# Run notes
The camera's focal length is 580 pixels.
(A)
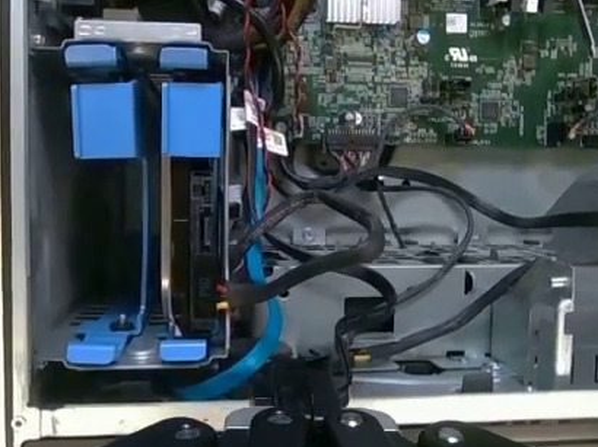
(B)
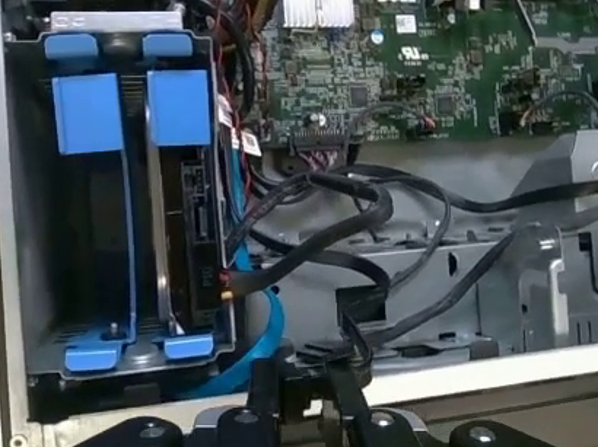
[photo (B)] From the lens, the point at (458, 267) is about 28.6 centimetres away.
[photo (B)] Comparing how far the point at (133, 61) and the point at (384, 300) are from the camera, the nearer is the point at (133, 61).
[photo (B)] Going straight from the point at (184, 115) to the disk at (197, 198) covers 2.9 centimetres.
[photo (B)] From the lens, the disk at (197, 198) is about 20.2 centimetres away.
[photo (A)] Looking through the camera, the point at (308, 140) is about 34.5 centimetres away.
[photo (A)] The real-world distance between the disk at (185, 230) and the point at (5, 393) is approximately 8.2 centimetres.
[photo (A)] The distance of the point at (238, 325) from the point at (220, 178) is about 6.1 centimetres.
